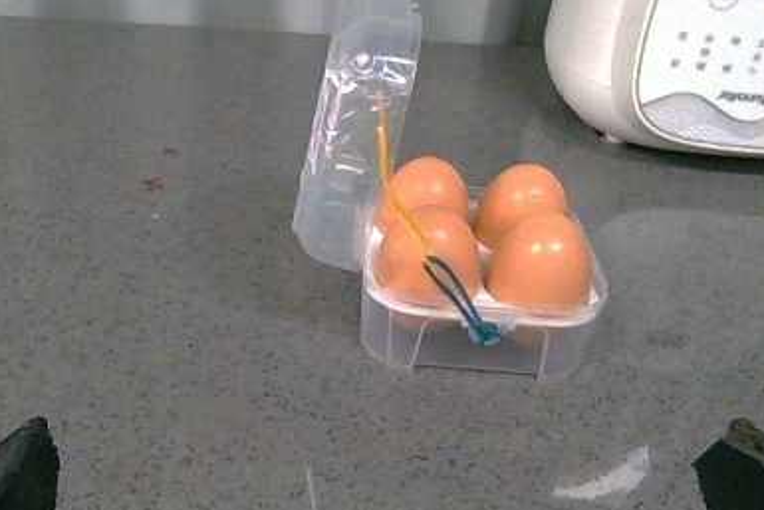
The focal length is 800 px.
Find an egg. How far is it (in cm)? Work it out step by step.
Position in the image: (540, 264)
Edge pixels: (493, 262), (590, 262)
Apparent span = 590 − 493 = 97 px
Real span ≈ 3.8 cm
Distance = focal length × real span / apparent span = 800 × 3.8 / 97 = 31.3 cm
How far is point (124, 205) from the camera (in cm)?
43.7
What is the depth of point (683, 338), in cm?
35.7
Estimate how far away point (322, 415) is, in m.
0.301
